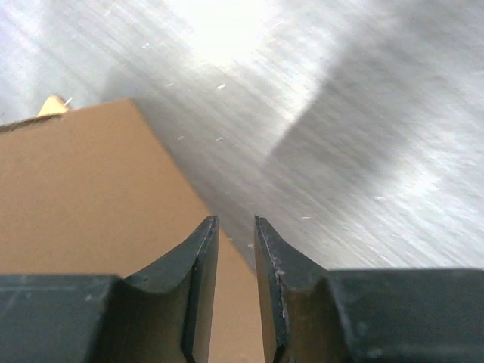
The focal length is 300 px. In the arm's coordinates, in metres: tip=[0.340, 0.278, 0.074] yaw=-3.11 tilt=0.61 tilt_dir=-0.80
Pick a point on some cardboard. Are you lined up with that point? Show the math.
Cardboard: at (98, 200)
Where the gripper would land if it went straight down: (273, 177)
Error right in the picture ≈ -0.073 m
Error up in the picture ≈ 0.004 m
Picture right, in the arm's axes = (cos(yaw), sin(yaw)) = (cos(-3.11), sin(-3.11)) = (-1.000, -0.032)
Picture up, in the arm's axes = (-sin(yaw), cos(yaw)) = (0.032, -1.000)
Move = error right × picture right + error up × picture up = -0.073 × (-1.000, -0.032) + 0.004 × (0.032, -1.000) = (0.073, -0.002) m
New position = tip + move = (0.340, 0.278) + (0.073, -0.002) = (0.413, 0.276) m
Length of the move = √(0.073² + (-0.002)²) = 0.073 m
Lined up (within 0.02 m)? 0.073 ≥ 0.02, so no
